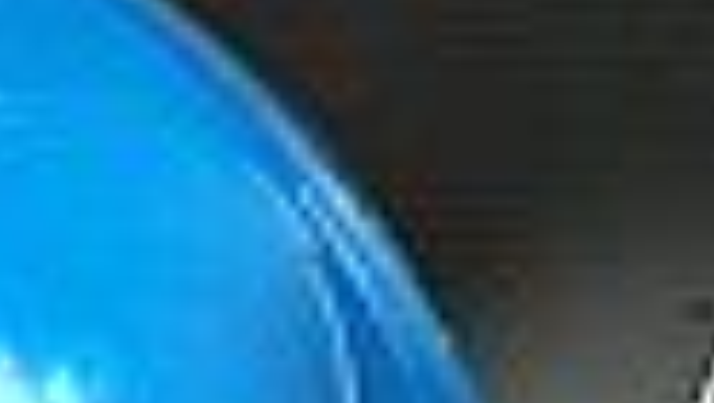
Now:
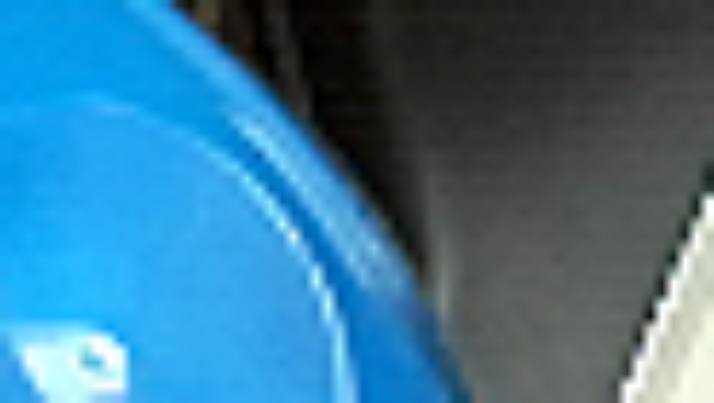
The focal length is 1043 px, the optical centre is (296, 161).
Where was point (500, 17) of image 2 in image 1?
hidden
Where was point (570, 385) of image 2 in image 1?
out of view
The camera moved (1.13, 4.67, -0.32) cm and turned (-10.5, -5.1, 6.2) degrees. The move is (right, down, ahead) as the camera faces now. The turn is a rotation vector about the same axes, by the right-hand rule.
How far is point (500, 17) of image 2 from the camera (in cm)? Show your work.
Match in image 1: hidden, so can't triangulate
Depth by eye ≈ 40.1 cm
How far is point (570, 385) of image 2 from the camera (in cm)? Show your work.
Match in image 1: out of view, so can't triangulate
Depth by eye ≈ 39.5 cm
